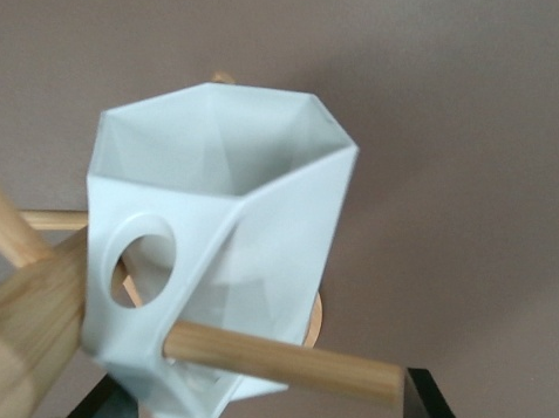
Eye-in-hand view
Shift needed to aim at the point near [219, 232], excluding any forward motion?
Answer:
Move 0.9 centimetres left and 6.5 centimetres up.
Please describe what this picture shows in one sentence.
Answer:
A white, faceted, open-topped object with a round hole in its side is seen among light wooden rods against a plain brownish-grey surface.
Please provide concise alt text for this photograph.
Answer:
White angular hollow object with wooden rods on a plain brownish background.
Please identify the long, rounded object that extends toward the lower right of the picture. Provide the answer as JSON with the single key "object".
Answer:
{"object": "wooden rod"}
